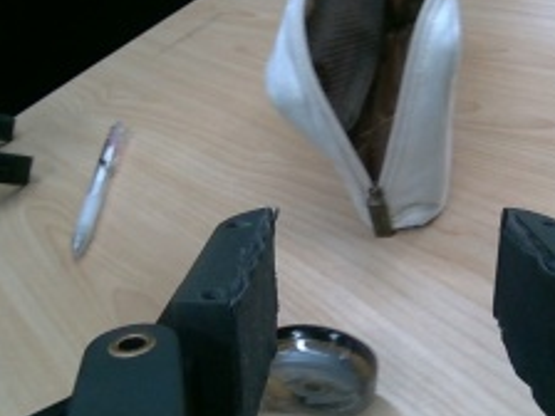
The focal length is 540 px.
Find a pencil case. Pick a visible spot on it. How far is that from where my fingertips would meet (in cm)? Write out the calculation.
Where the fingertips would meet: pixel (385, 249), depth ≈ 11.2 cm
Pencil case: pixel (360, 73), depth ≈ 29.7 cm
Forward = object depth - fingertip depth = 29.7 - 11.2 = 18.5 cm
Right of the fingertips ≈ 0.1 cm
Down from the fingertips ≈ -8.6 cm
Distance = √(forward² + right² + down²) = √(18.5² + 0.1² + (-8.6)²) = 20.4 cm
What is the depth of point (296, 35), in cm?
23.0
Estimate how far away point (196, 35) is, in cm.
54.2
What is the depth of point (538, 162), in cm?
28.7
